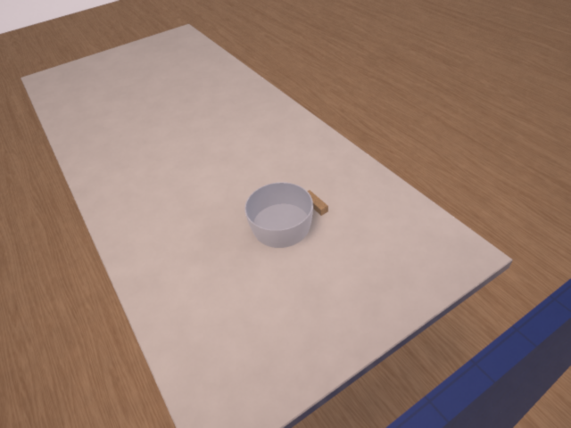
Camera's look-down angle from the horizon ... 46 degrees
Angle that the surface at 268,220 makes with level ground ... 0 degrees
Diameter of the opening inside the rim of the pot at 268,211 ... 137 millimeters
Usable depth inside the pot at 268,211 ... 58 millimeters
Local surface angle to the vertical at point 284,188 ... 4 degrees
